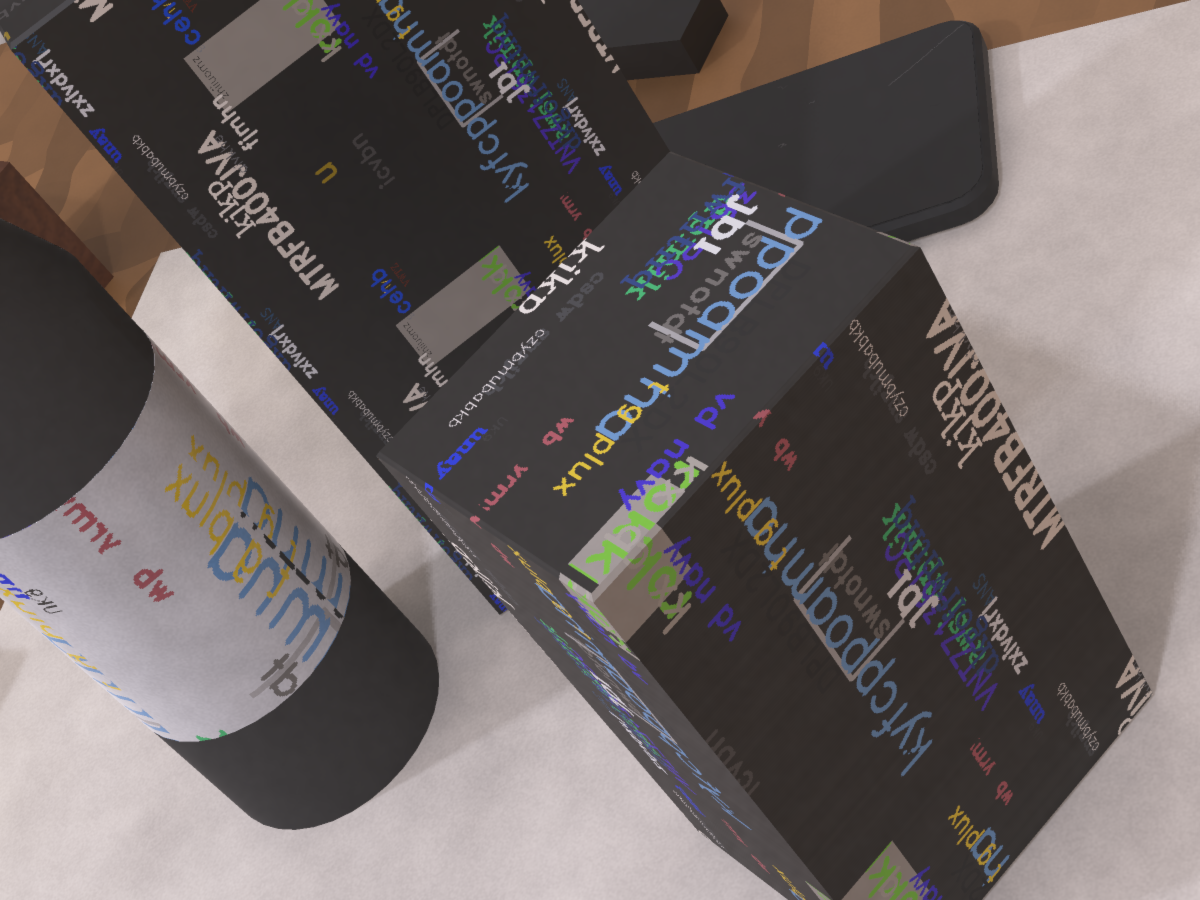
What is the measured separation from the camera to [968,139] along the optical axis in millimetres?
513

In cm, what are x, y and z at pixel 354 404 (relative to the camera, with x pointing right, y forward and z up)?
(-5.3, 44.7, 1.0)

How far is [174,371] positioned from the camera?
0.429 metres

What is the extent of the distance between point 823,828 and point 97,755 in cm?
24.9

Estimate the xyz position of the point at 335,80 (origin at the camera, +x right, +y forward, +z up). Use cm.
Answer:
(-5.2, 40.6, 7.3)

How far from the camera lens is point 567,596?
1.023 feet

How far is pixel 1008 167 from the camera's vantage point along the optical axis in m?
0.512

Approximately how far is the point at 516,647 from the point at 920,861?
143 mm

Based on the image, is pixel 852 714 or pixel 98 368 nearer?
pixel 852 714

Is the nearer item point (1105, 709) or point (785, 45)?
point (1105, 709)

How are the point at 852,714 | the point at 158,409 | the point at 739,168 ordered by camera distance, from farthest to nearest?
1. the point at 739,168
2. the point at 158,409
3. the point at 852,714

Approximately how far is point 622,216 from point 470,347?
0.347 ft

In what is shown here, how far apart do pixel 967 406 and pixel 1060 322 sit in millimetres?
146

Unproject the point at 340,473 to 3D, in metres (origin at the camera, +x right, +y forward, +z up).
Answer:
(-0.071, 0.560, -0.006)

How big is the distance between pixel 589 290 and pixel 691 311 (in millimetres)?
23

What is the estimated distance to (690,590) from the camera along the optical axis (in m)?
0.310

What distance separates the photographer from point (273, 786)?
0.468 meters

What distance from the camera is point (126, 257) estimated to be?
27.17 inches

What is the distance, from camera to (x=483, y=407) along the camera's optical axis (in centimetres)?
33.8

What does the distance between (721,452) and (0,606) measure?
0.352 meters

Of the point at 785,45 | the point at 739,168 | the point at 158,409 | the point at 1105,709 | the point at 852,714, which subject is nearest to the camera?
the point at 852,714

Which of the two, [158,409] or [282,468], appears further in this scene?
[282,468]

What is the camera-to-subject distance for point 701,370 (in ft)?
1.045
